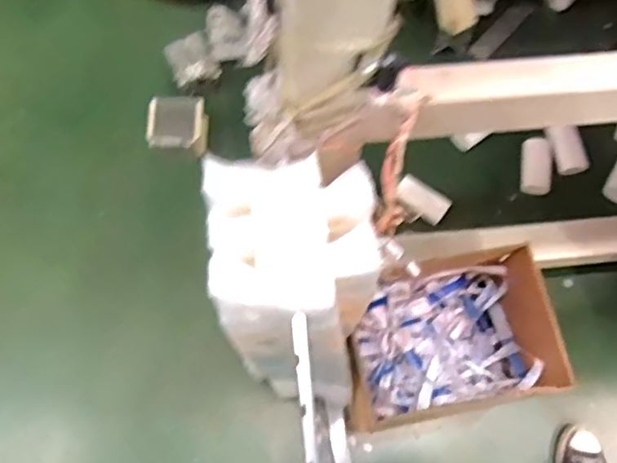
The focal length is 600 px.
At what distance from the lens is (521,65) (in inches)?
23.71

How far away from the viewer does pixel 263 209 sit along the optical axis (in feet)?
2.007

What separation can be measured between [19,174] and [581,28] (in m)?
1.612

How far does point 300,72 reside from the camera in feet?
1.704

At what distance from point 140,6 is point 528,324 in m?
1.237

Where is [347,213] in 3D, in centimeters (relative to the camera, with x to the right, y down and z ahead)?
(4.0, -1.8, 62.1)

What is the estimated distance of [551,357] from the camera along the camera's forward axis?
3.375ft

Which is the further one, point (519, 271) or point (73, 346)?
point (73, 346)

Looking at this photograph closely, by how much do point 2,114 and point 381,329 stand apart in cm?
110.1

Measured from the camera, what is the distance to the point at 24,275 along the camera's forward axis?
1472 millimetres

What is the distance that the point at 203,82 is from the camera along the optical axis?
1.536 metres

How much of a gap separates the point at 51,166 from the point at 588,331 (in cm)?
140.8

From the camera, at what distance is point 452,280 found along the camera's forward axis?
1.189 metres

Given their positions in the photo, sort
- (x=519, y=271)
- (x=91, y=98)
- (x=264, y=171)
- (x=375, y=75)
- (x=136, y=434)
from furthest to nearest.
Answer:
(x=91, y=98), (x=136, y=434), (x=519, y=271), (x=264, y=171), (x=375, y=75)

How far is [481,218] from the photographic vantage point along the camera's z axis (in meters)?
1.476

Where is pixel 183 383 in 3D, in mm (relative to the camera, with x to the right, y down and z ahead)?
(-295, 358, 1404)

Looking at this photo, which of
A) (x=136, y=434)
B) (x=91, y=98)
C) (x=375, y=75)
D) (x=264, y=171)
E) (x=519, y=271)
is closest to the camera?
(x=375, y=75)

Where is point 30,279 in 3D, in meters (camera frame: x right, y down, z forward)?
(-0.684, 0.117, 1.469)

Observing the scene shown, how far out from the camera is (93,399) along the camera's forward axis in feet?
4.607

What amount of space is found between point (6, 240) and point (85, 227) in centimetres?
19.7

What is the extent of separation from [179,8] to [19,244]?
2.449 feet

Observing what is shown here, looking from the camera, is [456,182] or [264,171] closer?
[264,171]
